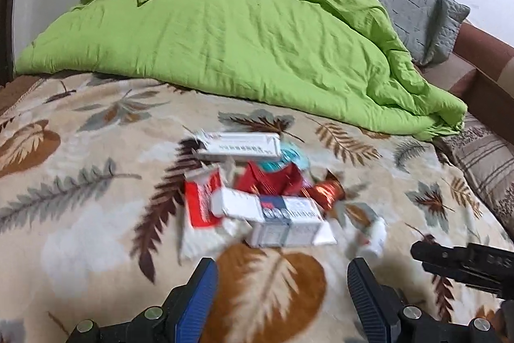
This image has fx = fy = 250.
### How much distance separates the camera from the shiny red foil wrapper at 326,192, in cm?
32.1 centimeters

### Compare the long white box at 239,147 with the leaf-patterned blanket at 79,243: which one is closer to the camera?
The leaf-patterned blanket

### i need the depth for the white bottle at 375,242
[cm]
28.2 centimeters

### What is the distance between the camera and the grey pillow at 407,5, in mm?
649 millimeters

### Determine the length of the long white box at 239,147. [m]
0.110 meters

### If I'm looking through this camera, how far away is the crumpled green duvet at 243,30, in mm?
472 millimeters

